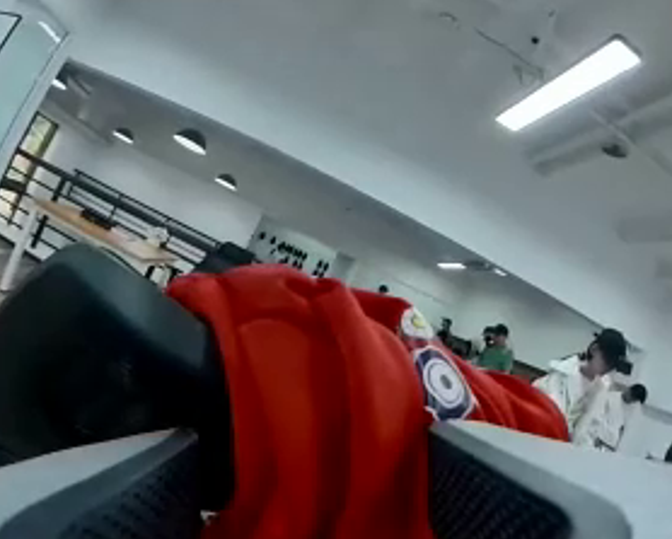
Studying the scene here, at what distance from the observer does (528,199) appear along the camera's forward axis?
4130mm

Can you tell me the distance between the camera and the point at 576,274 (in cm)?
425.4

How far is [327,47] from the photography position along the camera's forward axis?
3.709 meters

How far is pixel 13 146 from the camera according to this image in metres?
3.194

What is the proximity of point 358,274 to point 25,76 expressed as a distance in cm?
500.9

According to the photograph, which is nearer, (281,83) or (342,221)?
(281,83)

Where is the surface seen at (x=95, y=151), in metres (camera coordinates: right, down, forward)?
(-4.353, -2.128, 5.647)

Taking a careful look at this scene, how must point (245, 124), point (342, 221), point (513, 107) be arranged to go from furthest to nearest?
point (342, 221), point (245, 124), point (513, 107)

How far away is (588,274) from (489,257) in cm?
155.2

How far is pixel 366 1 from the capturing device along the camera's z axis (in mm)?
3117

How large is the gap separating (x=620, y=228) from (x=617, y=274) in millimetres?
624

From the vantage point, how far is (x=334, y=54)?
3725mm

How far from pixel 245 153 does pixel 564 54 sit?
14.419ft

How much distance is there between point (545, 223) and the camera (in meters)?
4.171

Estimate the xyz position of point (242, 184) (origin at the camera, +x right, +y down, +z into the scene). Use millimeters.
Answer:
(-1482, -1352, 5600)

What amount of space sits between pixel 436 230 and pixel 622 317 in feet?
10.197

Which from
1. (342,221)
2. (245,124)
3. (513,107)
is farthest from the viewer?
(342,221)

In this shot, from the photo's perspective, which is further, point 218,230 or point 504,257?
point 218,230

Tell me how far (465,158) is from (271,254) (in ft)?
10.967

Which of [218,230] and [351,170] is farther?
[218,230]

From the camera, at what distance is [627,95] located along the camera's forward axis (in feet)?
8.419

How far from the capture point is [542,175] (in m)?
4.010

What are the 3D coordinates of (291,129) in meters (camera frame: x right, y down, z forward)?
(-0.467, -1.486, 3.670)
